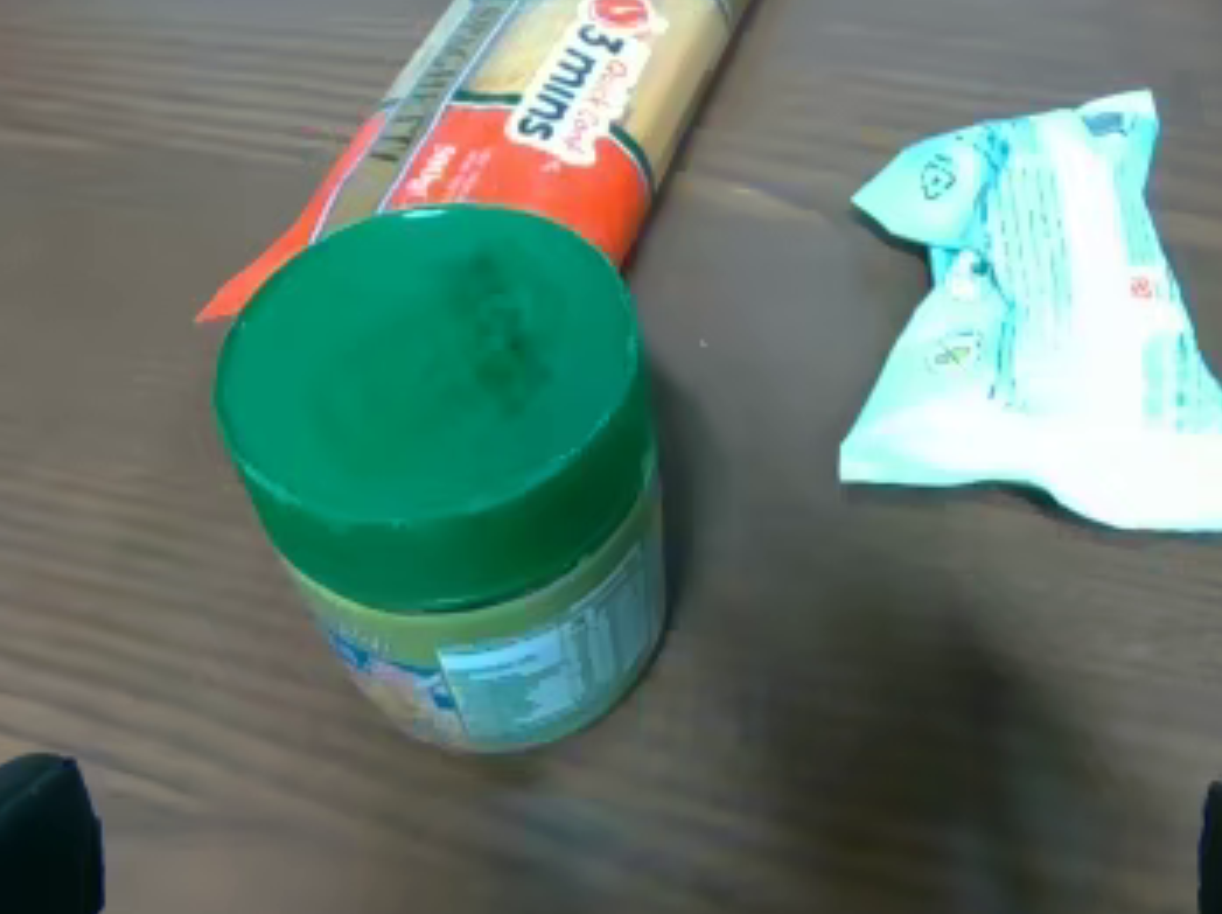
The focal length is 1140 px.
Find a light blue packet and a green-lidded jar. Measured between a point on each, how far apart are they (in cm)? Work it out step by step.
Light blue packet: at (1045, 390), depth: about 22.2 cm
Green-lidded jar: at (432, 369), depth: about 17.0 cm
Offset in the image plane: about 11.0 cm
Depth offset = 22.2 - 17.0 = 5.2 cm
Straight-line distance = sqrt(offset in the image plane^2 + depth offset^2) = sqrt(11.0^2 + 5.2^2) = 12.2 cm
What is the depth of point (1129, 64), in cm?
34.3
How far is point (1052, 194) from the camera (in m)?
0.240
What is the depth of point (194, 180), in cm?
33.3
